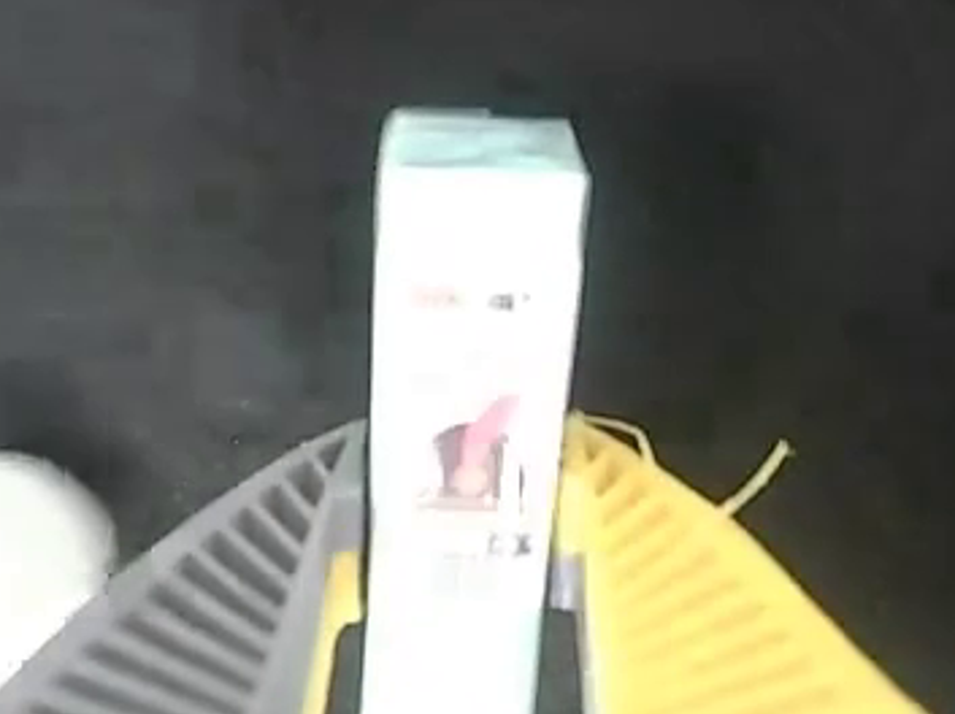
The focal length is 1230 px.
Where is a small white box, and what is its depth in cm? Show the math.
Pixel: (482, 198)
Endpoints: (370, 427), (560, 436)
Size in the image = √((560 - 370)² + (436 - 427)²) = 190 px
Physical size ≈ 1.7 cm
Distance = focal length · physical size / size in the image = 1230 · 1.7 / 190 = 11.0 cm
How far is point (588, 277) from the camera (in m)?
0.133
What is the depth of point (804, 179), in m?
0.128
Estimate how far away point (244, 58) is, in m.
0.124
